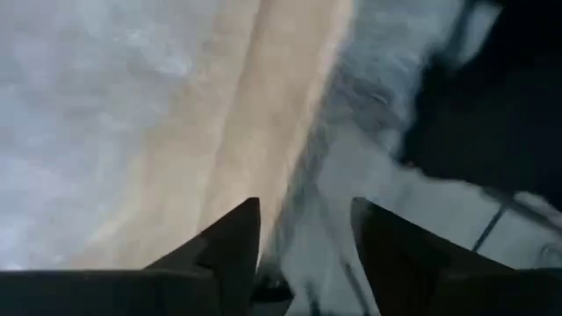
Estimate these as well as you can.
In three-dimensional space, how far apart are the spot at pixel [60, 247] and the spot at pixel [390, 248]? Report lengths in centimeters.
18.9 centimeters

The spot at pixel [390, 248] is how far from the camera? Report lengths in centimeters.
7.6 centimeters

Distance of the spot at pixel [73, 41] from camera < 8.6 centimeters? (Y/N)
N

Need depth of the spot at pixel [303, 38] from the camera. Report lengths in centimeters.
17.9 centimeters

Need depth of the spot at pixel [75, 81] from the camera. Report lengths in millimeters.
143 millimeters

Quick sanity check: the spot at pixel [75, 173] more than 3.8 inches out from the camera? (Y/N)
Y

